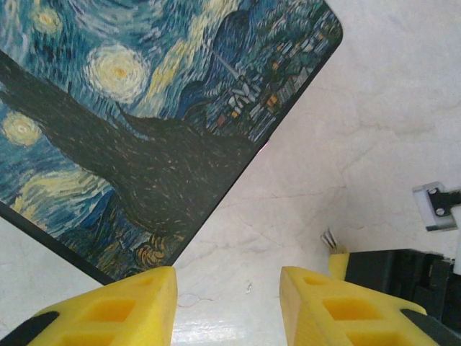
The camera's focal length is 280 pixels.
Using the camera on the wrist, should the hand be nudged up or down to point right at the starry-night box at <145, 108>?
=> up
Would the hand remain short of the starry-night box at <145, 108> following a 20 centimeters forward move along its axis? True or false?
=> false
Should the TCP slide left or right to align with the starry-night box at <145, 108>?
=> left
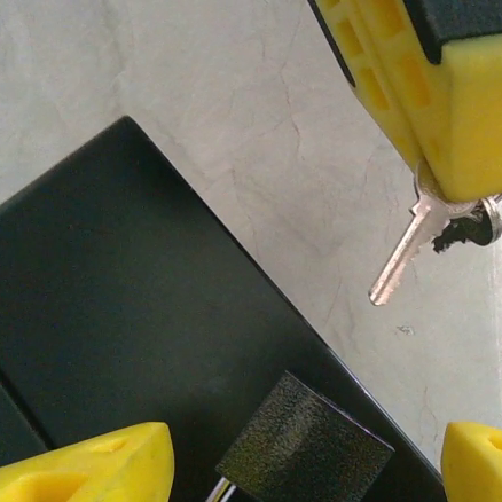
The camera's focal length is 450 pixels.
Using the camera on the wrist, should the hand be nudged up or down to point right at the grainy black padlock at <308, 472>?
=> down
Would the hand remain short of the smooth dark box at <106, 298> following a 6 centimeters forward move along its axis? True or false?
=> false
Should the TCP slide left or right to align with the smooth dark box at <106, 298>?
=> left
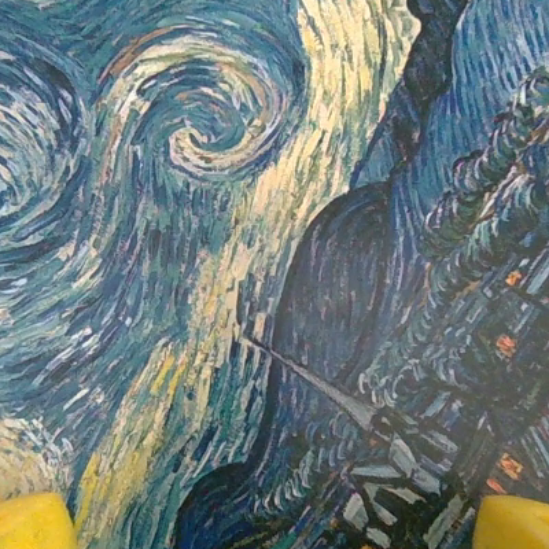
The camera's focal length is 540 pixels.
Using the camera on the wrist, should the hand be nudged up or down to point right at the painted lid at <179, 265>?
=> up
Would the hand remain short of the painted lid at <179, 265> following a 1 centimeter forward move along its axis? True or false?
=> true
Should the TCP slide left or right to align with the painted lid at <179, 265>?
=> left
